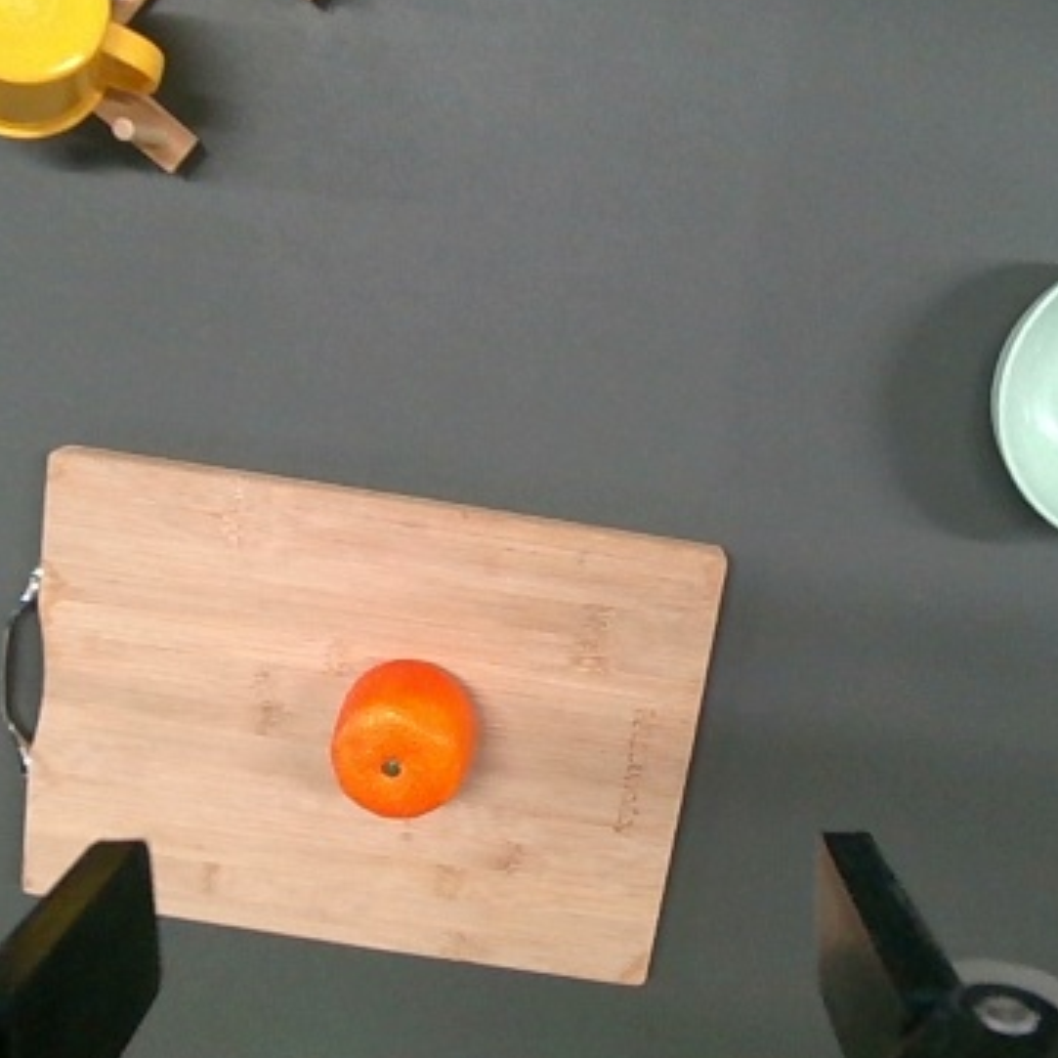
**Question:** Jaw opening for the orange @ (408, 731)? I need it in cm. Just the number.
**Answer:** 6.6

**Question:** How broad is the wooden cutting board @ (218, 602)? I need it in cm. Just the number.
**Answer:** 32.6

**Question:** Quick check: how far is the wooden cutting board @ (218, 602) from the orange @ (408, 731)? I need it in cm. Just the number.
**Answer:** 12.4

